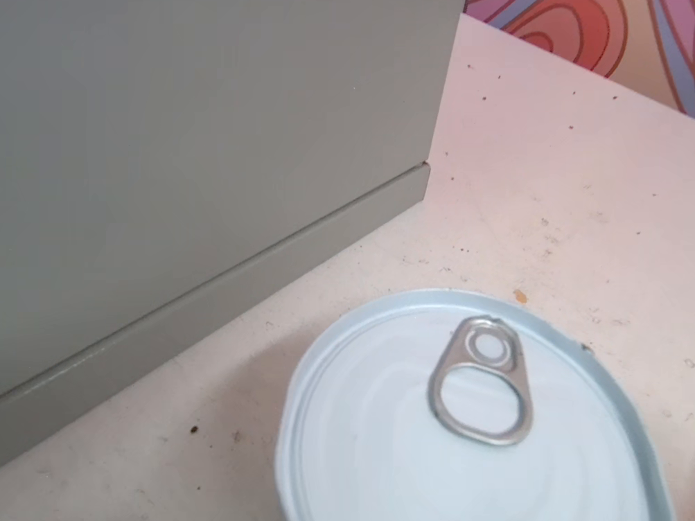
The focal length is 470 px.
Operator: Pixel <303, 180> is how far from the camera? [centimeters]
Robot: 17.3 cm
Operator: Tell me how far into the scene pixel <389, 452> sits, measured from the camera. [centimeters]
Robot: 8.4 cm
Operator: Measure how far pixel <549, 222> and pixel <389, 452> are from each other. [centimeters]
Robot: 20.1 cm
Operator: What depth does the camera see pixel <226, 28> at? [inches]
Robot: 4.8 in
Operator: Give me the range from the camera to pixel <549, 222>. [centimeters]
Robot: 24.8 cm
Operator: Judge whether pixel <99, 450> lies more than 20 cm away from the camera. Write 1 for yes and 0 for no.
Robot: 0
